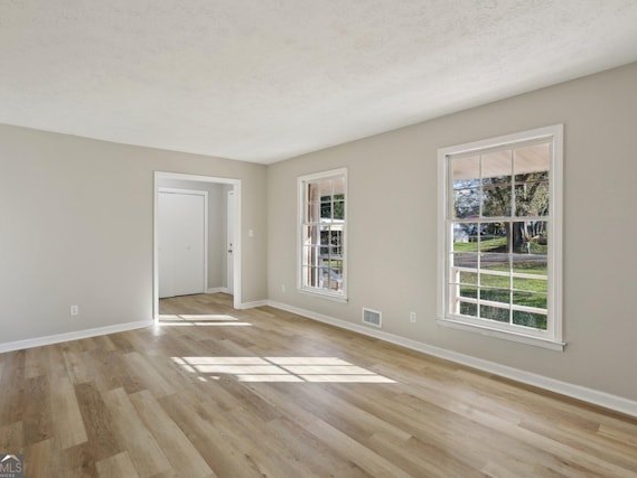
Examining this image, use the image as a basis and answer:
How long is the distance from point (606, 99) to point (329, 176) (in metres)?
3.13

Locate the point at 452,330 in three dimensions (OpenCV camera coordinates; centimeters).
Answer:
(138, 95, 365)

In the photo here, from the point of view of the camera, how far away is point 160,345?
4.06 meters

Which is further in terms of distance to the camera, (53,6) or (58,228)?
(58,228)

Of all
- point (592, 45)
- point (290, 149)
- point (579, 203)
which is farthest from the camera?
point (290, 149)

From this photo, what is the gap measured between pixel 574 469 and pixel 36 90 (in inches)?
187

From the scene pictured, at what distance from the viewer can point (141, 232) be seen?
15.8 ft

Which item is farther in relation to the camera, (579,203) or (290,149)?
(290,149)

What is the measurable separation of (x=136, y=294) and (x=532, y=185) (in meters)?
4.88

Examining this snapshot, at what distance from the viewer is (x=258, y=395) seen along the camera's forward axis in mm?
2852

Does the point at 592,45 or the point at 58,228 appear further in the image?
the point at 58,228

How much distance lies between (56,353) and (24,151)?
7.61 feet

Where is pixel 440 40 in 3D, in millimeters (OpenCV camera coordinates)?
(777, -1266, 2254)

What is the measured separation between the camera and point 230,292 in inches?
295

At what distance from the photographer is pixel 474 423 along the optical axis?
8.12 feet

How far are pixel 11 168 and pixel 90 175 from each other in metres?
0.76

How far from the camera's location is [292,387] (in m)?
3.01

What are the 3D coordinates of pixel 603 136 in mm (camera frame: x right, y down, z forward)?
(2176, -787, 2727)

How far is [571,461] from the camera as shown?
2.09 meters

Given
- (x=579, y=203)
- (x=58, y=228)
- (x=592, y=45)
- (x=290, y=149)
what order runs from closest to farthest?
(x=592, y=45) < (x=579, y=203) < (x=58, y=228) < (x=290, y=149)

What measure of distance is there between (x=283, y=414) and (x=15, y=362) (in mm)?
2981

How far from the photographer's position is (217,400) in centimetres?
276

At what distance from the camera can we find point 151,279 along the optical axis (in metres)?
4.96
